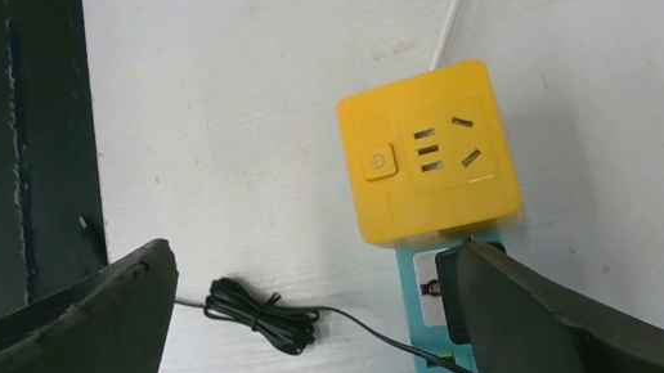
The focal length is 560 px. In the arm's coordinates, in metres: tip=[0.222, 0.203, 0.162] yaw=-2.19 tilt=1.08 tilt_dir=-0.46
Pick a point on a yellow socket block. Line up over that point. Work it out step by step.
Yellow socket block: pixel (433, 180)
Going straight down, the gripper lands at: (399, 266)
Error right in the picture: about 0.027 m
Error up in the picture: about 0.026 m
Picture right, in the arm's axes = (cos(yaw), sin(yaw)) = (cos(-2.19), sin(-2.19)) = (-0.580, -0.814)
Picture up, in the arm's axes = (-sin(yaw), cos(yaw)) = (0.814, -0.580)
Move = error right * picture right + error up * picture up = 0.027 * (-0.580, -0.814) + 0.026 * (0.814, -0.580) = (0.006, -0.037) m
Target = tip + move = (0.222, 0.203) + (0.006, -0.037) = (0.228, 0.166) m
Length of the move = sqrt(0.006^2 + (-0.037)^2) = 0.037 m
Already lined up (within 0.02 m)? 0.037 >= 0.02, so no
